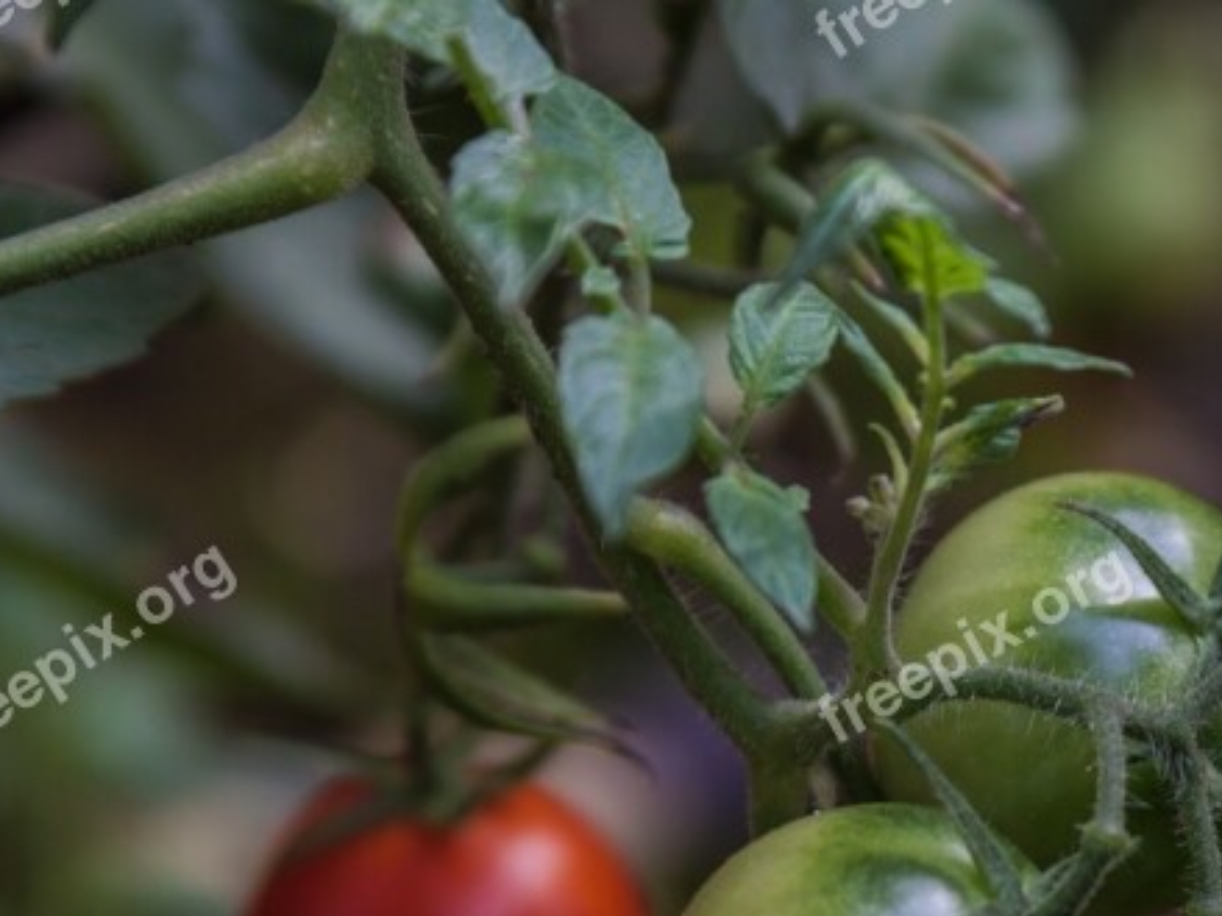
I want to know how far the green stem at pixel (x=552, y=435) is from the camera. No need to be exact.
~292 millimeters

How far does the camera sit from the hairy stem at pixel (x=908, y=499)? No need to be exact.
~290 millimeters

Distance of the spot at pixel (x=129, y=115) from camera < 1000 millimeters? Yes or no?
yes

